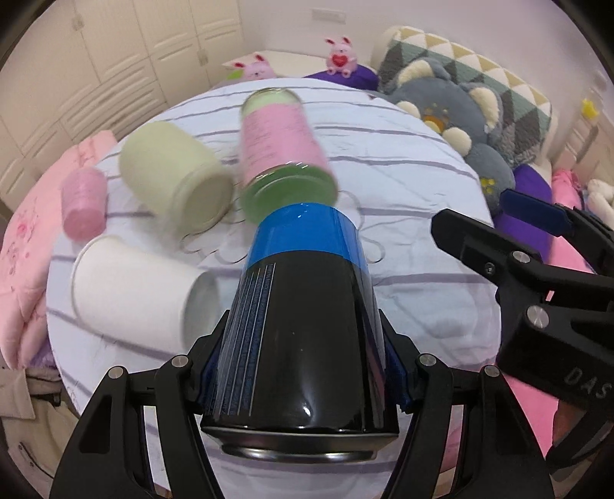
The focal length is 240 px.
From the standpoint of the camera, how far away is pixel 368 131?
241 millimetres

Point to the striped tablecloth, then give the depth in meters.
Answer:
(403, 215), 0.180 meters

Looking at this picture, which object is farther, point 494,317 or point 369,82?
point 369,82

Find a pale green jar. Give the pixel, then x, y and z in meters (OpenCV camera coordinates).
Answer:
(173, 177), at (-0.090, -0.053, 0.143)

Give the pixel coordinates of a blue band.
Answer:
(306,232)

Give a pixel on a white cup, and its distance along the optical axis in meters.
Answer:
(134, 288), 0.109 meters

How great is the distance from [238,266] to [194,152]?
9.4cm

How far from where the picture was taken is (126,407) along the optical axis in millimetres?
48

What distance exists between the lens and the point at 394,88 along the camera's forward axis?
0.626 meters

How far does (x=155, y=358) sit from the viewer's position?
0.133m

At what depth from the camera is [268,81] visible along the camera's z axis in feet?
1.098

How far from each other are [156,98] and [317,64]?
122.8cm

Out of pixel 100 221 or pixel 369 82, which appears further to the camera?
pixel 369 82

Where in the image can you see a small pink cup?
(83, 204)

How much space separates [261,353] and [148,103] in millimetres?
2006

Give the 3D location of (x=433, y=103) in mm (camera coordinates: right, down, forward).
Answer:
(398, -450, 524)

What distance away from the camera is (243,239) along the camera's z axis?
178 millimetres

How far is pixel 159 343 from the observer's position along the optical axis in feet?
0.351

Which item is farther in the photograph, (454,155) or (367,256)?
(454,155)

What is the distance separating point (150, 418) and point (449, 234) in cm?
21.2

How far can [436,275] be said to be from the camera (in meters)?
0.153

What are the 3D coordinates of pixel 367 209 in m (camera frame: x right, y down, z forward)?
(0.054, -0.036, 0.185)
